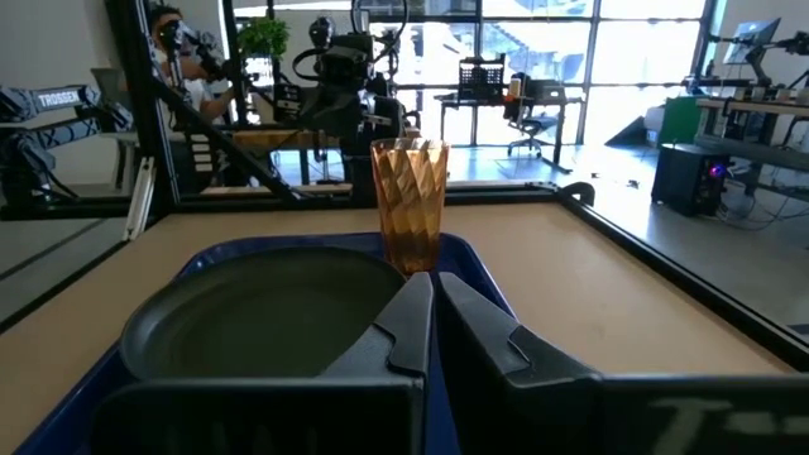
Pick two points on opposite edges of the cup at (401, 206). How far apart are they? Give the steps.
True span ≈ 8.0 cm
Edges: (378, 206), (443, 206)
Span in the image = 443 - 378 = 65 px
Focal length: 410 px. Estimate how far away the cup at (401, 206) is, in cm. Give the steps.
Distance = focal length * true span / span in the image = 410 * 8.0 / 65 = 50.5 cm
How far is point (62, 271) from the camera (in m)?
0.59
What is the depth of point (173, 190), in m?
0.77
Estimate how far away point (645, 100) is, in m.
5.03
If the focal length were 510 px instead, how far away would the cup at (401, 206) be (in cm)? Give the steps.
Distance = focal length * true span / span in the image = 510 * 8.0 / 65 = 62.8 cm
